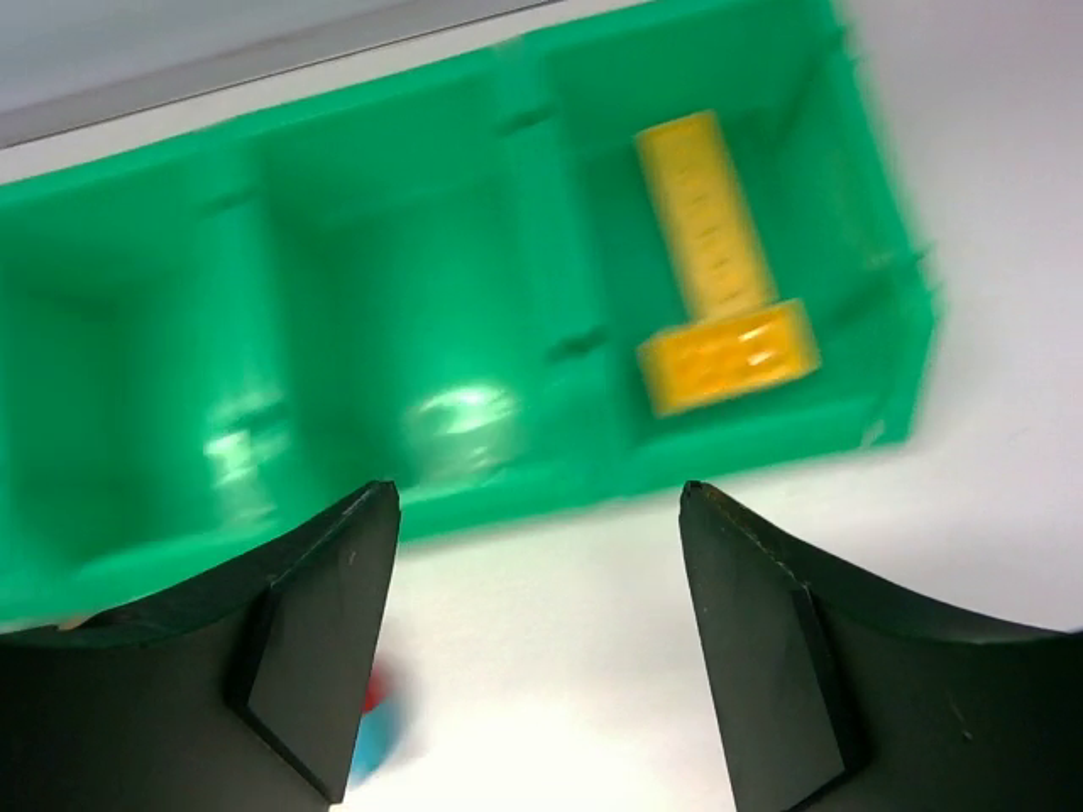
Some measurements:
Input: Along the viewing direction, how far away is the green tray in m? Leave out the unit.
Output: 0.323
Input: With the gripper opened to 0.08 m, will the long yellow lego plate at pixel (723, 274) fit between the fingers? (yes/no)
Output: Yes
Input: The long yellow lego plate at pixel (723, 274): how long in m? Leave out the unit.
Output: 0.094
